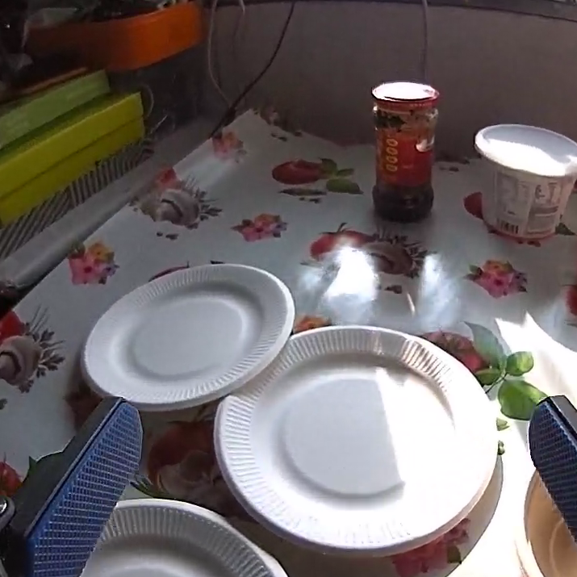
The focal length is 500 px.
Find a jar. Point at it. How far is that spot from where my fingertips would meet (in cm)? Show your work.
Where the fingertips would meet: at (336, 397), depth ≈ 12.9 cm
Jar: at (403, 153), depth ≈ 48.1 cm
Ahead = object depth − fingertip depth = 48.1 − 12.9 = 35.2 cm
Right of the fingertips ≈ 7.0 cm
Down from the fingertips ≈ -14.3 cm
Total distance = √(ahead² + right² + down²) = √(35.2² + 7.0² + (-14.3)²) = 38.6 cm
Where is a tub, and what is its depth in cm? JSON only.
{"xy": [528, 181], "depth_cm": 44.4}
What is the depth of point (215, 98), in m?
0.81
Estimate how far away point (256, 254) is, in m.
0.49
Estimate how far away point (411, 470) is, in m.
0.29
